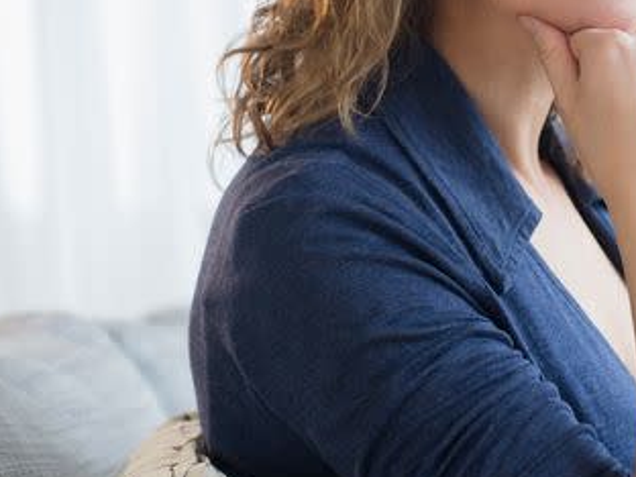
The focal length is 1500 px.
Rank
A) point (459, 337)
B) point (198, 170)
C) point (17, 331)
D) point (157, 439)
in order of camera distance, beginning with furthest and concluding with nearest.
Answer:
point (198, 170) > point (17, 331) > point (157, 439) > point (459, 337)

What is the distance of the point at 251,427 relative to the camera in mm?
1096

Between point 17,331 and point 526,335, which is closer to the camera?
point 526,335

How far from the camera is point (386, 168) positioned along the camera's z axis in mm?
1084

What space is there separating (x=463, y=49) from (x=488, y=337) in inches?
12.5

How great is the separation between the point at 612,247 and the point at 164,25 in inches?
150

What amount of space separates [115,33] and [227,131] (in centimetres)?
378

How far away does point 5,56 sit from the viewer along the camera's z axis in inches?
203

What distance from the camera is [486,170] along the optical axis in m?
1.16

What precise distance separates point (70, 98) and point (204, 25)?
0.51 m

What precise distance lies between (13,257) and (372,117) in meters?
4.17

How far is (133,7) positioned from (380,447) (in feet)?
14.0

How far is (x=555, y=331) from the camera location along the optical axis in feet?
3.68

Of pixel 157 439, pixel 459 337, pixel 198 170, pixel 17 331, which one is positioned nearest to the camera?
pixel 459 337

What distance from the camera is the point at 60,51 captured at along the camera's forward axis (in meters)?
5.11

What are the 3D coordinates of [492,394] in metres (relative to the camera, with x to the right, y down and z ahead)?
(0.11, 0.10, 0.96)

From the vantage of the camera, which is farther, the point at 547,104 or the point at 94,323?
the point at 94,323

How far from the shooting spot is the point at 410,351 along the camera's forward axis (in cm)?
97

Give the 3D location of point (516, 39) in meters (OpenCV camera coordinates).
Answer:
(0.16, -0.16, 1.21)

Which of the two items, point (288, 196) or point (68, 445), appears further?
point (68, 445)

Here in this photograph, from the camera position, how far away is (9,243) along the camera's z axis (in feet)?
16.9

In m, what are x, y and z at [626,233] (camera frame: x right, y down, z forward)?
(0.21, 0.00, 1.03)

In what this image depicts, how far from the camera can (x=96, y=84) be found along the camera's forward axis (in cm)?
510
